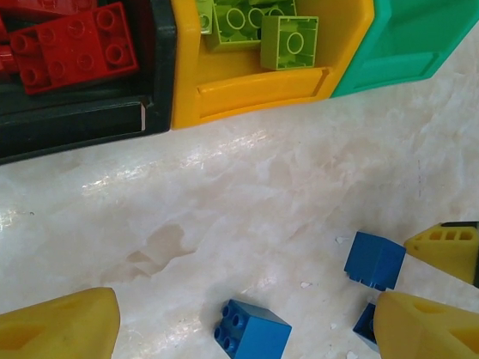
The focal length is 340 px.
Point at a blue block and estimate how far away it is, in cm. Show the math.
Position in the image: (252, 335)
Opposite edges: (219, 324), (284, 346)
Apparent span = sqrt((284 - 219)^2 + (346 - 324)^2) = 69 px
Real span: about 4.9 cm
Distance from the camera = focal length * real span / apparent span = 340 * 4.9 / 69 = 24.1 cm
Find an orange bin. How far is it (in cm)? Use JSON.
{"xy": [226, 84], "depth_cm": 19.2}
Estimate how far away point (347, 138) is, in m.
0.298
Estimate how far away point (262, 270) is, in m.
0.265
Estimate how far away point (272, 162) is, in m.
0.264
